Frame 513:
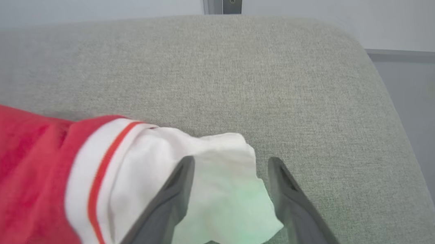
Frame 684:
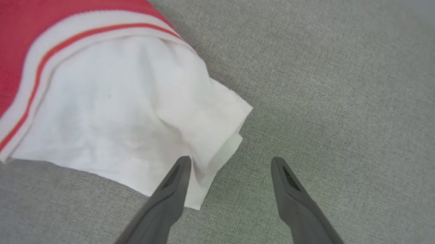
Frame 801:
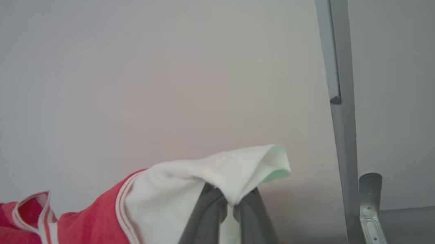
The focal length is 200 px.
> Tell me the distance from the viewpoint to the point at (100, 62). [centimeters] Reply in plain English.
Looking through the camera, the point at (100, 62) is about 29.1 cm away.
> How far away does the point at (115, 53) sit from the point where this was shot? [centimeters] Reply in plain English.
The point at (115, 53) is at a depth of 28.1 cm.
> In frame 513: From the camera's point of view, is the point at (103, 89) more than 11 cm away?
yes
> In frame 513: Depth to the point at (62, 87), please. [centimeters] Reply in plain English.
Seen from the camera, the point at (62, 87) lies at a depth of 24.0 cm.
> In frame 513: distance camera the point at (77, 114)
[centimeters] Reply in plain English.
The point at (77, 114) sits 22.0 cm from the camera.
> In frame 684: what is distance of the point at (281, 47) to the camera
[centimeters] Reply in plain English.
Measured from the camera, the point at (281, 47) is 19.3 cm away.
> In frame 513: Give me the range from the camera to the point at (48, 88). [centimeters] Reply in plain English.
The depth of the point at (48, 88) is 23.9 cm.
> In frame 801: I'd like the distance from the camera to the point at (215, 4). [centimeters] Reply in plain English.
The point at (215, 4) has a depth from the camera of 23.6 cm.
